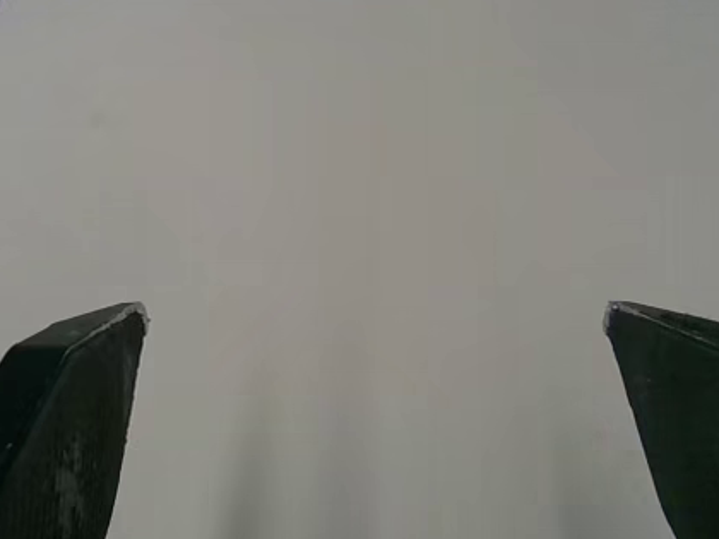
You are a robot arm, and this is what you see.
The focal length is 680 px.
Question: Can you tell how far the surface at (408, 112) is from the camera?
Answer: Somewhere near 230 mm.

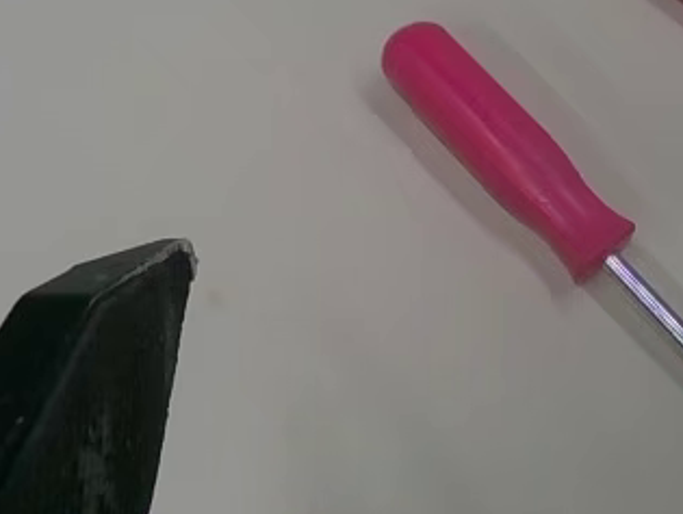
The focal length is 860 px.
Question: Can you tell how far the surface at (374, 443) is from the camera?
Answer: Somewhere near 205 mm.

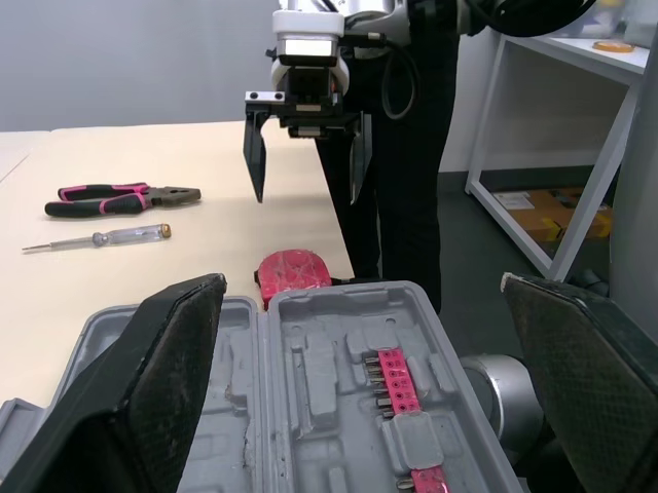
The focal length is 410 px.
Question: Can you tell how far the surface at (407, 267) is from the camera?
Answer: Somewhere near 819 mm.

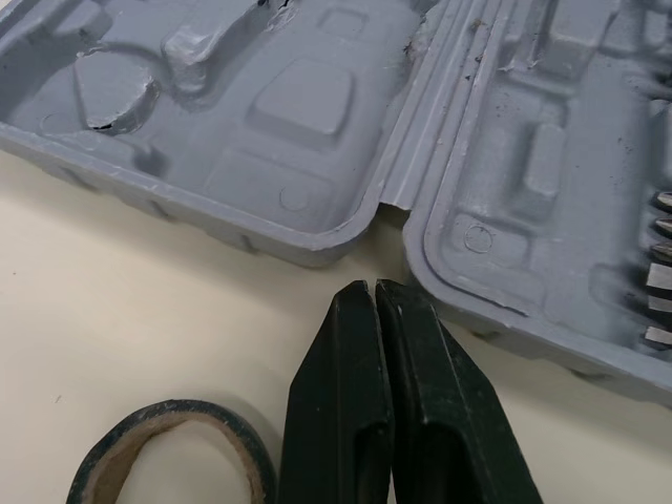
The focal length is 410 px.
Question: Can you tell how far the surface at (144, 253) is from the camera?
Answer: Somewhere near 107 mm.

